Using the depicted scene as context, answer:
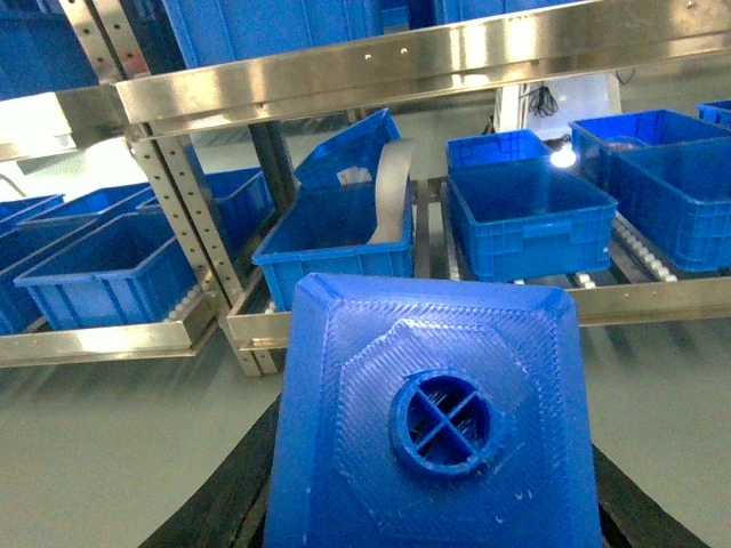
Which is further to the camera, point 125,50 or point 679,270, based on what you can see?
point 679,270

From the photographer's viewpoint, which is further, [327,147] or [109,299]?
[327,147]

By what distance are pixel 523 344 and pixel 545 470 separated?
0.018m

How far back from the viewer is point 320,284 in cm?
7.0

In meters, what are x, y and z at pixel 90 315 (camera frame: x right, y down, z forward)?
(-0.742, 0.076, 1.196)

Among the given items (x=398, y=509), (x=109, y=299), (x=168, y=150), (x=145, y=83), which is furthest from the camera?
(x=109, y=299)

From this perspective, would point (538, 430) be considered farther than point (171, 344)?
No

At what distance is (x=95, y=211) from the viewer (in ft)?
6.649

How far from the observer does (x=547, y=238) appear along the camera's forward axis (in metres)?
1.028

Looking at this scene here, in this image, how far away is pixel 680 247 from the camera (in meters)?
1.020

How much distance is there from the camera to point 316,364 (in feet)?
0.216

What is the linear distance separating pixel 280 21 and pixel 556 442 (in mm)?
821

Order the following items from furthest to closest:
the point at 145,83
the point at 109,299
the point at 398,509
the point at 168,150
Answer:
the point at 109,299 → the point at 168,150 → the point at 145,83 → the point at 398,509

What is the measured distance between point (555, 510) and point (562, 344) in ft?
0.075

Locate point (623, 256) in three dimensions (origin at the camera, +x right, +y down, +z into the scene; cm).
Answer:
(58.1, -7.1, 107.2)

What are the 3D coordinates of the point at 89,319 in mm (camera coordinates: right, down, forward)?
(-750, 86, 1204)

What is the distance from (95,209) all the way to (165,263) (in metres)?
1.104

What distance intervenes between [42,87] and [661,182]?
4.437 ft

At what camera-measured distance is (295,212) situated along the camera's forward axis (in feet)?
4.350

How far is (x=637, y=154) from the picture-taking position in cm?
128.9

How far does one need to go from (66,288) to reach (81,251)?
0.253 meters

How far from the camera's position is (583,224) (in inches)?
39.77

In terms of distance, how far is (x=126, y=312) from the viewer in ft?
3.840
